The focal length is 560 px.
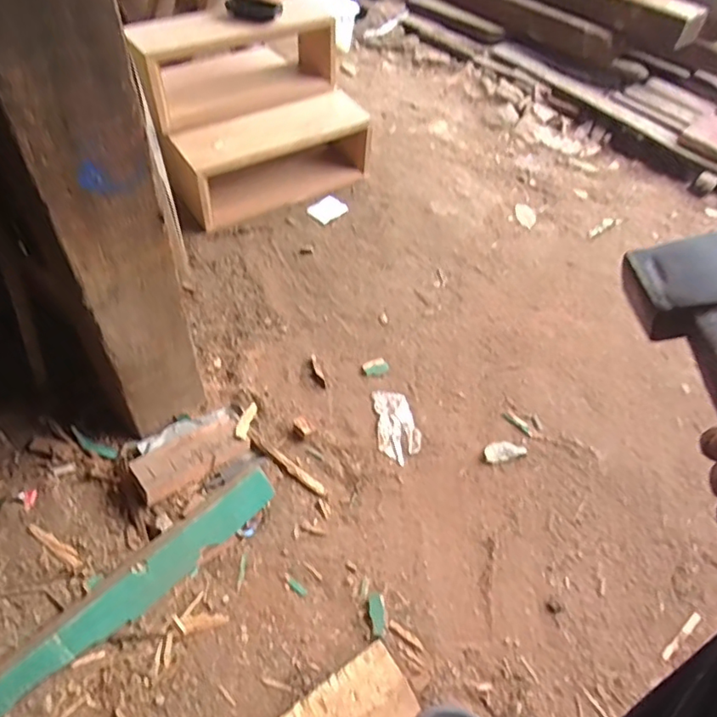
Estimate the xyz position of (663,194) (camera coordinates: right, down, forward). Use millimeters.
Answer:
(753, -407, 1385)

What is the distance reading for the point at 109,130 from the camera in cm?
50.3

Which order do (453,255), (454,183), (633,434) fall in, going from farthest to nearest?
(454,183) > (453,255) > (633,434)

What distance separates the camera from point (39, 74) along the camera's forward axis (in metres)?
0.43

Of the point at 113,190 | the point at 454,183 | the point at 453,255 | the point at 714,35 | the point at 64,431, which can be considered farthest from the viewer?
the point at 714,35

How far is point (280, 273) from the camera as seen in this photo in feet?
3.65

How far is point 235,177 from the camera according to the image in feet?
3.78

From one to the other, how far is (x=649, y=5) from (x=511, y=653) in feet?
5.57

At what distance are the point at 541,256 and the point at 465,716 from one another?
0.88 m

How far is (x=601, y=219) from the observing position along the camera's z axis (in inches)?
51.36

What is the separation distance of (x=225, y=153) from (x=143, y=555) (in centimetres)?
76.9

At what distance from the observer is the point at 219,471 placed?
0.81m

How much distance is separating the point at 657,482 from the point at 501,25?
1466 millimetres

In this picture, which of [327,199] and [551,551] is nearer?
[551,551]

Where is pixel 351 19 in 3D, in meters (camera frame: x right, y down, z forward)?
(-0.022, -1.017, 1.675)

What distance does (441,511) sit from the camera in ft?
2.63

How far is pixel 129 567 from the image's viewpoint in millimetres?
679

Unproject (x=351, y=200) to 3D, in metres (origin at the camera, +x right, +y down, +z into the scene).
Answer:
(-0.016, -0.358, 1.262)

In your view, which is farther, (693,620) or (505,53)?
(505,53)

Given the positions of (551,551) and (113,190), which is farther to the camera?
(551,551)

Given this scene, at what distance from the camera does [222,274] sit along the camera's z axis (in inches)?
43.13

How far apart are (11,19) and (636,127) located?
1553mm

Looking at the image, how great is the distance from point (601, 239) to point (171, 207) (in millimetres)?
910
